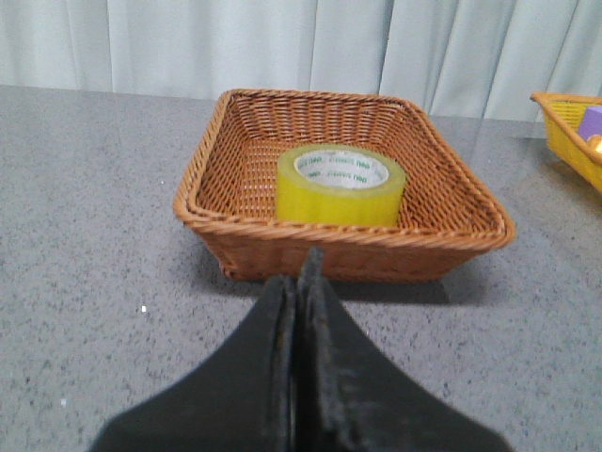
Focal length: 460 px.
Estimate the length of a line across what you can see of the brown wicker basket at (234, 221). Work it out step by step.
Actual size ≈ 24.1 cm
Edges: (182, 183), (487, 188)
Size in the image = √((487 - 182)² + (188 - 183)²) = 305 px
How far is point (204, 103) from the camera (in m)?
0.741
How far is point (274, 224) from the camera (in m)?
0.299
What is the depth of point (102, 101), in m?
0.705
